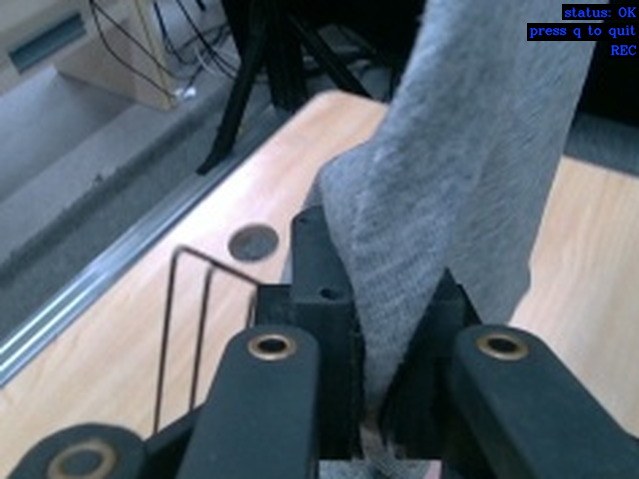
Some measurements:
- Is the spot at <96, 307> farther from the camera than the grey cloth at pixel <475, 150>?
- yes
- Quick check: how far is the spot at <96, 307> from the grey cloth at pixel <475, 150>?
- The vector from the spot at <96, 307> to the grey cloth at pixel <475, 150> has a length of 0.506 m.
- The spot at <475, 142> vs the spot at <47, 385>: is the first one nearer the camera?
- yes
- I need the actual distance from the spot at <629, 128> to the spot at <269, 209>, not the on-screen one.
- Measured point to point, the spot at <629, 128> and the spot at <269, 209> are 1.190 m apart.
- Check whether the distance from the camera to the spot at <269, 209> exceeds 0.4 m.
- yes
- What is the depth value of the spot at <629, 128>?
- The picture puts the spot at <629, 128> at a depth of 1.438 m.
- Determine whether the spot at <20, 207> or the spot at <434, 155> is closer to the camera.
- For the spot at <20, 207> versus the spot at <434, 155>, closer to the camera is the spot at <434, 155>.
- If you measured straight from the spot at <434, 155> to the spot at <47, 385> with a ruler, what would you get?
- A straight line from the spot at <434, 155> to the spot at <47, 385> would be 0.484 m long.
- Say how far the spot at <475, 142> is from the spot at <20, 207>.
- Between the spot at <475, 142> and the spot at <20, 207>, the distance is 1.656 m.
